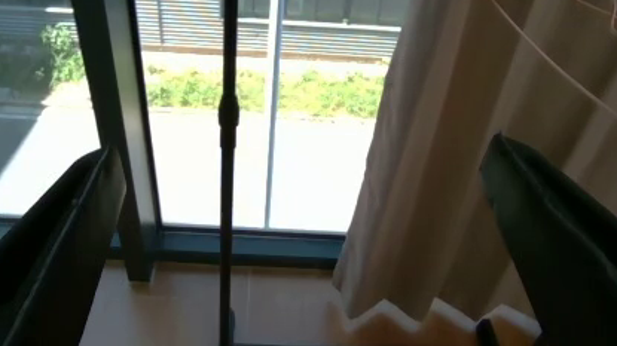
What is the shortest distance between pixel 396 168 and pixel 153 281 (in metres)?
0.856

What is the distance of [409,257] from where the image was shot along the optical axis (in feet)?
4.480

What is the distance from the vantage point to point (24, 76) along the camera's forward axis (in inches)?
47.26

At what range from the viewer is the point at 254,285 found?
1.507 meters

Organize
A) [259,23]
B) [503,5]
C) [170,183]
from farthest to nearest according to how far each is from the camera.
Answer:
1. [170,183]
2. [259,23]
3. [503,5]

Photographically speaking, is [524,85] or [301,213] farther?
[301,213]

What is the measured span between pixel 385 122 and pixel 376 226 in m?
0.281

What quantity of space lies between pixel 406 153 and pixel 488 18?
0.318m

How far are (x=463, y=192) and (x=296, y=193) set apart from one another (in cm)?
54.6

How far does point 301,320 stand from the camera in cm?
143.8

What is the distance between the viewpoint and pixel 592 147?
1.081m

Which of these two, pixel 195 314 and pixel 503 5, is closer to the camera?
pixel 503 5

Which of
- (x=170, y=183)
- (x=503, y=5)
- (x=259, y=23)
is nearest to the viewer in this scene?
(x=503, y=5)

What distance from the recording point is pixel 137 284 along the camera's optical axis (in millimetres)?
1475

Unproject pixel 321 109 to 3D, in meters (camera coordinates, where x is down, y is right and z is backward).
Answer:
(-0.175, 0.033, -1.333)

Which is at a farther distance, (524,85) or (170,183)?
(170,183)

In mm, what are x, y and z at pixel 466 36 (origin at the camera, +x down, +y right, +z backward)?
(-260, 297, -946)

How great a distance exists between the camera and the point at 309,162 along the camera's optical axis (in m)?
1.456

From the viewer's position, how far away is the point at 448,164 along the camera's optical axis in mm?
1139

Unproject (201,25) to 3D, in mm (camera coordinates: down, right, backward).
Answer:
(-357, -261, -1157)

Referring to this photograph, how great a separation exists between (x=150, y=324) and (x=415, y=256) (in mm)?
781

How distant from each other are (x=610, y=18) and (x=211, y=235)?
3.975 feet

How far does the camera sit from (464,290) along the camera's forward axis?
4.907ft
